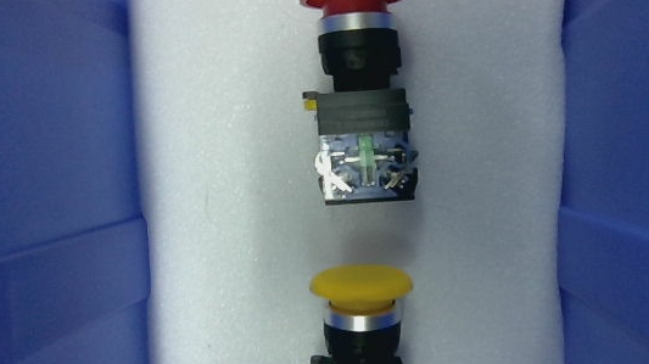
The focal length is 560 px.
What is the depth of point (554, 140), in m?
0.227
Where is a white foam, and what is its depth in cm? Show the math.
Location: (207, 162)
Edges: (146, 208), (557, 208)
Size in the image = 557 - 146 = 411 px
Actual size ≈ 16.7 cm
Distance = focal length × actual size / size in the image = 560 × 16.7 / 411 = 22.8 cm
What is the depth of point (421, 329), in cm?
23.6
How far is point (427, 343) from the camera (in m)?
0.236
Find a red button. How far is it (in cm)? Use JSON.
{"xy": [354, 90], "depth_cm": 19.8}
